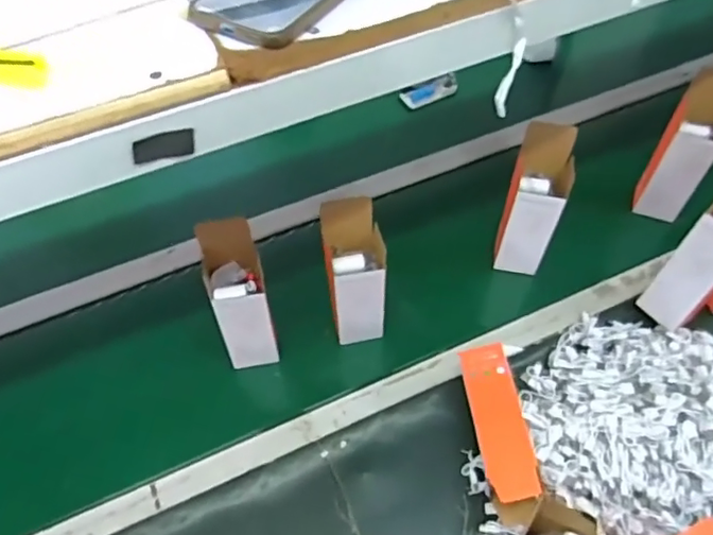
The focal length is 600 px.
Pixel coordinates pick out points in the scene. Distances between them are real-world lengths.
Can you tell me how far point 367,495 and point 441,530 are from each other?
9.7 cm

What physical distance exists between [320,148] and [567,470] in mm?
717

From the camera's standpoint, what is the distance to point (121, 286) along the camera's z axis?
92.8 centimetres

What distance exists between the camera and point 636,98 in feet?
3.64

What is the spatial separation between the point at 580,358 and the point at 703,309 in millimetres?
228

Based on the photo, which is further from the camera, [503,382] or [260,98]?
[503,382]

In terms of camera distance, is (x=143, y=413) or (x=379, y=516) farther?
(x=143, y=413)

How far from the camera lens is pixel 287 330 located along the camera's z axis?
882 millimetres

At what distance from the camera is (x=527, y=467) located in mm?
660

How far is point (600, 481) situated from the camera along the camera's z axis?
0.71m

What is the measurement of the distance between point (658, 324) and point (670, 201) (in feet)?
0.69

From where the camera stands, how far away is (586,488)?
71.6 cm

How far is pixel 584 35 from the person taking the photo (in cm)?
160.8

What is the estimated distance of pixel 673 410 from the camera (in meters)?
0.72

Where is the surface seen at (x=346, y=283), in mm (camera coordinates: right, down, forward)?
(-12, 20, 743)

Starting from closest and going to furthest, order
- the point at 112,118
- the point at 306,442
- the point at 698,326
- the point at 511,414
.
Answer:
the point at 112,118
the point at 511,414
the point at 306,442
the point at 698,326

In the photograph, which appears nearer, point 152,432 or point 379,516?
point 379,516

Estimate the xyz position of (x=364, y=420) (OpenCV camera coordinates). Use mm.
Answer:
(10, 202, 795)

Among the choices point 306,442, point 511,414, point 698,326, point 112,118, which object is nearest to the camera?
point 112,118

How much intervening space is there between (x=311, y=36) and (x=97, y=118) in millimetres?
136

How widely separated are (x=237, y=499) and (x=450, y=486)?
0.859 ft

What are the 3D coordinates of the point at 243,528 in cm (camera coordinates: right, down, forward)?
(-13.3, 30.8, 71.3)

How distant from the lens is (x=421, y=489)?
748mm
